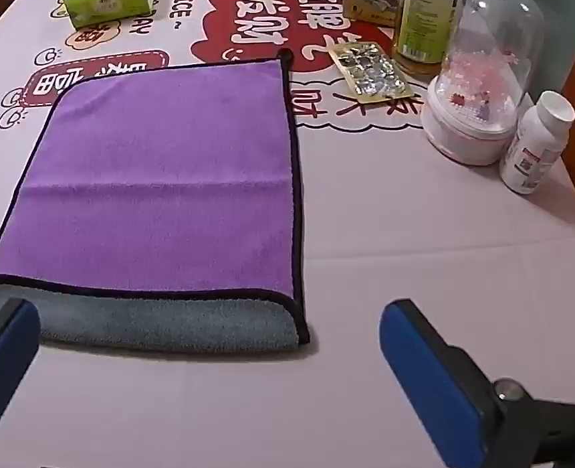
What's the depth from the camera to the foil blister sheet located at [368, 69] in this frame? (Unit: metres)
Somewhere near 0.457 m.

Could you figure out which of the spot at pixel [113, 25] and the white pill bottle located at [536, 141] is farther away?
The spot at pixel [113, 25] is more distant.

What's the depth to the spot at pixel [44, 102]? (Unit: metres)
0.442 m from the camera.

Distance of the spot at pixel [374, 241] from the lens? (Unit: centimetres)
The camera is 35.4 cm from the spot at pixel [374, 241].

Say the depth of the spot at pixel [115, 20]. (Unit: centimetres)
Close to 53.8 cm.

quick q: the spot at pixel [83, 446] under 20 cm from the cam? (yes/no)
No

